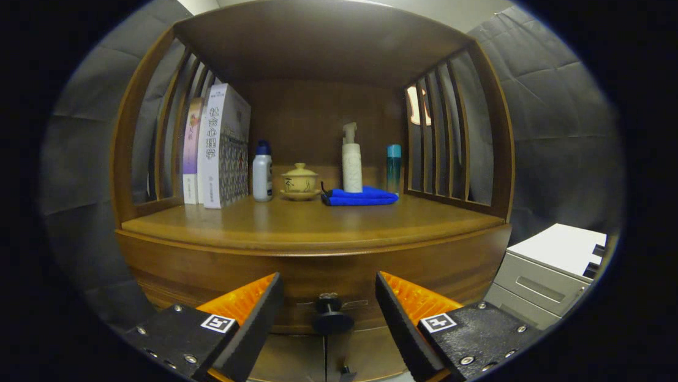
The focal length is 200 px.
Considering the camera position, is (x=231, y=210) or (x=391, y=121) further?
(x=391, y=121)

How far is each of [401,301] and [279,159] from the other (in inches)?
18.61

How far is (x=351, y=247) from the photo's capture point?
7.11 inches

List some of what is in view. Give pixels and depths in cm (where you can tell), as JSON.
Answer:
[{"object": "lidded tea bowl", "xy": [300, 182], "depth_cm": 39.4}, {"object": "wooden cabinet", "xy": [311, 269], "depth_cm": 16.6}, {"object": "pump bottle", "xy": [351, 162], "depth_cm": 44.7}, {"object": "white bottle", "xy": [262, 173], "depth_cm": 37.1}, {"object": "dark drawer knob", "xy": [331, 317]}, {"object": "folded blue cloth", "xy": [361, 196], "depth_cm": 37.5}]

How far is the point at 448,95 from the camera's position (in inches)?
13.32

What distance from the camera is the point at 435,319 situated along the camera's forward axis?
0.213 feet

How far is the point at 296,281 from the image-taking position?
164 mm

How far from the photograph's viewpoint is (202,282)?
148 millimetres

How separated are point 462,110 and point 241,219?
43.3 centimetres

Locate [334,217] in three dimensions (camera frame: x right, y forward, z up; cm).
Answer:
(-0.7, 27.6, -4.3)

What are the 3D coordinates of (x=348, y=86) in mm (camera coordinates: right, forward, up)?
(32, 506, 347)

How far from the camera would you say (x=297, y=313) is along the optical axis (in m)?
0.17

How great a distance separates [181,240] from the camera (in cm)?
15.0

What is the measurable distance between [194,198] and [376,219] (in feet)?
1.07

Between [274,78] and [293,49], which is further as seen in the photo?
[274,78]

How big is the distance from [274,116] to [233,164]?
215 mm

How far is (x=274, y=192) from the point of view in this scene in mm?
494

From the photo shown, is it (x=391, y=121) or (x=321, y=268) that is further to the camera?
(x=391, y=121)
